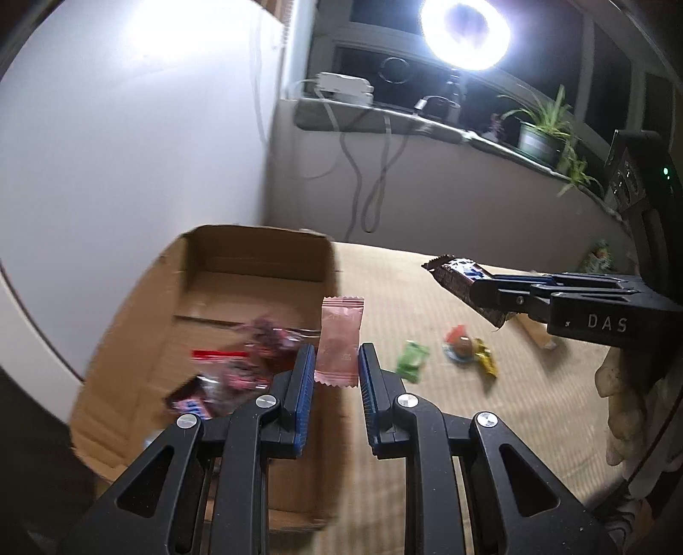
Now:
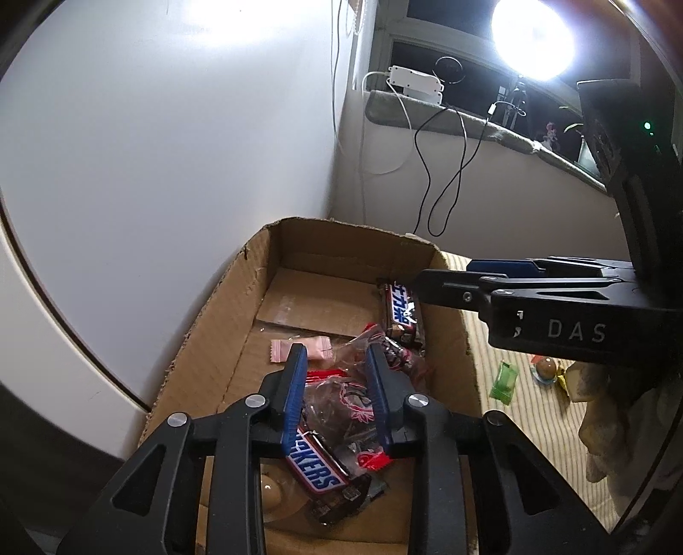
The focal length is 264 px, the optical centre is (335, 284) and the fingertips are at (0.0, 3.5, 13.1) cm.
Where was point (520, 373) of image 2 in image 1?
[430, 353]
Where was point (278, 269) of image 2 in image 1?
[198, 271]
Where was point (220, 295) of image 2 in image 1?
[140, 295]
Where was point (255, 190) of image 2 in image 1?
[174, 203]
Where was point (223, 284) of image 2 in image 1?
[144, 286]
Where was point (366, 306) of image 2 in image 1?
[275, 298]
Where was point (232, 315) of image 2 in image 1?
[152, 311]
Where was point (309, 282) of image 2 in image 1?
[225, 281]
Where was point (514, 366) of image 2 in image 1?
[424, 346]
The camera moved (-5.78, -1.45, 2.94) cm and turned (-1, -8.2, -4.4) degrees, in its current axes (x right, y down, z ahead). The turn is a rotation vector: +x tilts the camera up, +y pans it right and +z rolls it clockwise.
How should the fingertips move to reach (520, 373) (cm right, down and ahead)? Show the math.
Match in image 1: (430, 353)
Lens distortion: too large to triangulate
Estimated depth ≈ 20.7 cm
Right of the camera ≈ 18.6 cm
Down from the camera ≈ 9.0 cm
Offset = (right, down, depth) - fingertips = (18.6, 9.0, 20.7) - (0.0, 3.5, 13.1) = (18.6, 5.5, 7.6) cm
Would closing now pinch that exact spot? no
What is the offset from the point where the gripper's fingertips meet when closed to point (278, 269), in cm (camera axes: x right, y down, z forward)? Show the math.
Match in image 1: (198, 271)
Lens distortion: too large to triangulate
Estimated depth ≈ 27.4 cm
Right of the camera ≈ -6.1 cm
Down from the camera ≈ -1.5 cm
Offset = (right, down, depth) - fingertips = (-6.1, -1.5, 27.4) - (0.0, 3.5, 13.1) = (-6.1, -5.0, 14.3) cm
Would closing now pinch that exact spot? no
